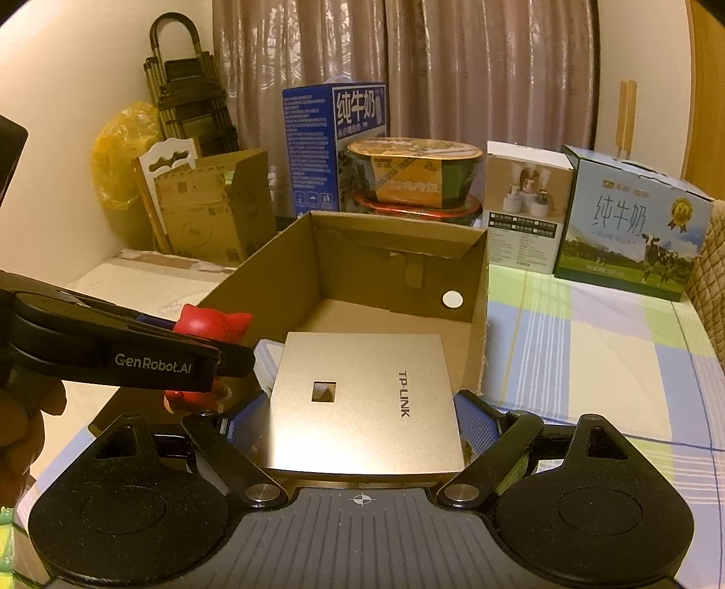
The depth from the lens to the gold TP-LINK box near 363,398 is 0.140 meters.
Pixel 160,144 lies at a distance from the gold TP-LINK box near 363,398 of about 1.522 meters.
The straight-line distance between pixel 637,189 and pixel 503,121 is 1.021 meters.
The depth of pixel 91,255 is 1.202 meters.
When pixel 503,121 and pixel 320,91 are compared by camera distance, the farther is pixel 503,121.
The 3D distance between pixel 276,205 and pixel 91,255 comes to 1.036 meters.
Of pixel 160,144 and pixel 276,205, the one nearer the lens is pixel 160,144.
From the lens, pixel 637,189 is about 0.348 meters away.
